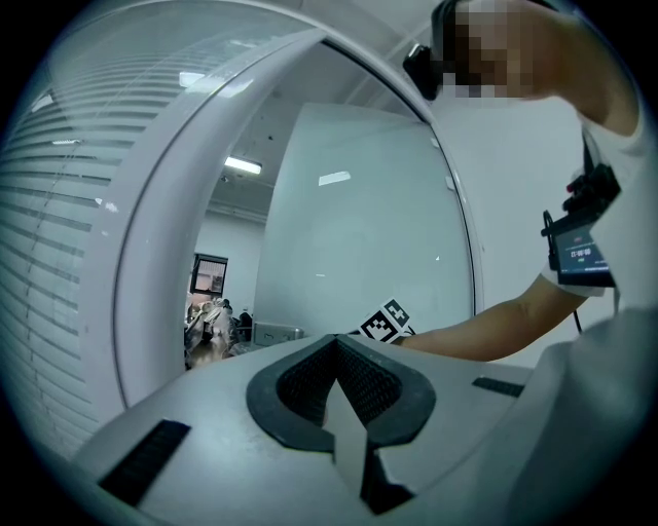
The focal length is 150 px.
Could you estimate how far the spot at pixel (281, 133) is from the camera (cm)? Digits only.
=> 184.1
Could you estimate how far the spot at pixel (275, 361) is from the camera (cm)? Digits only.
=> 7.4
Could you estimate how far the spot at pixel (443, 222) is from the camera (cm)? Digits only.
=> 54.4
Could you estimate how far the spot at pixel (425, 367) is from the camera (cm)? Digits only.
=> 6.1
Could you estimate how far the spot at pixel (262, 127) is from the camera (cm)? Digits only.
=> 172.3
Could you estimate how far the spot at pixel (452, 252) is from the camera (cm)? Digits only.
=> 51.9
